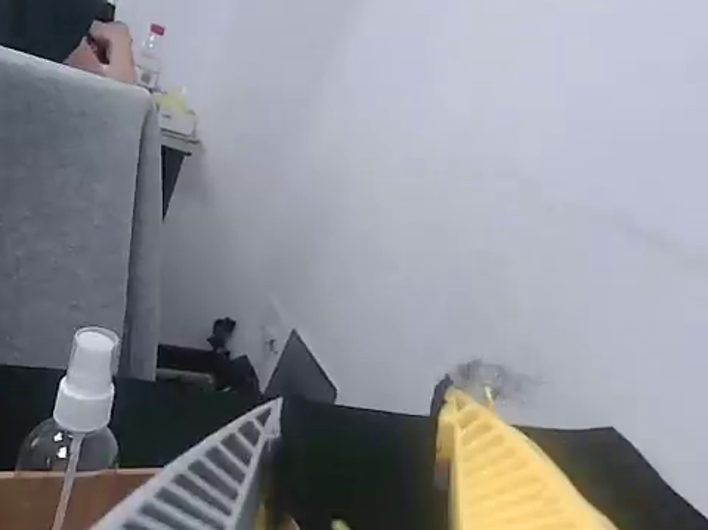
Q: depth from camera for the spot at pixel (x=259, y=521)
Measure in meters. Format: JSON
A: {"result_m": 0.105}
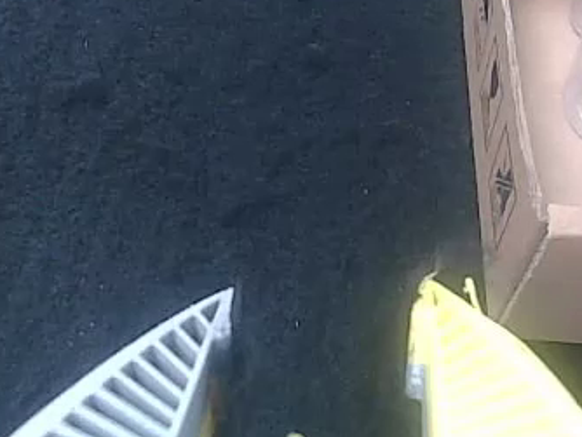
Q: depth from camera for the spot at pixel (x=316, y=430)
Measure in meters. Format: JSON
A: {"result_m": 0.188}
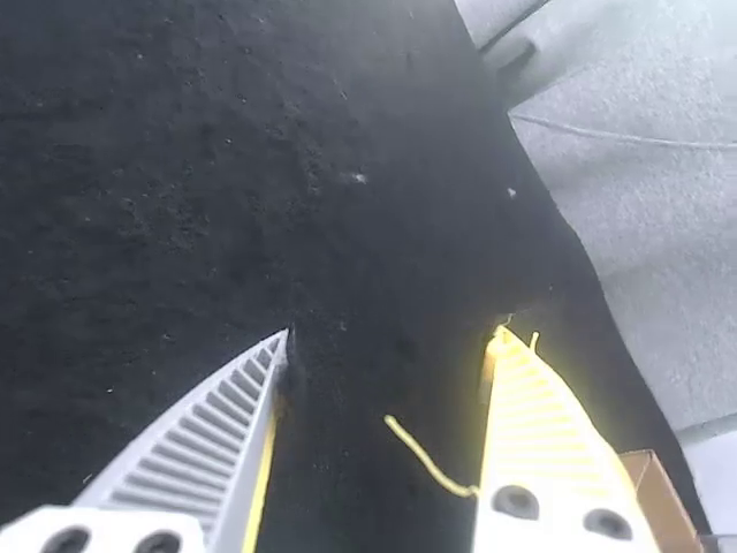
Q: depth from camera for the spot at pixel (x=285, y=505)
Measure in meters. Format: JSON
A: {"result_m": 0.175}
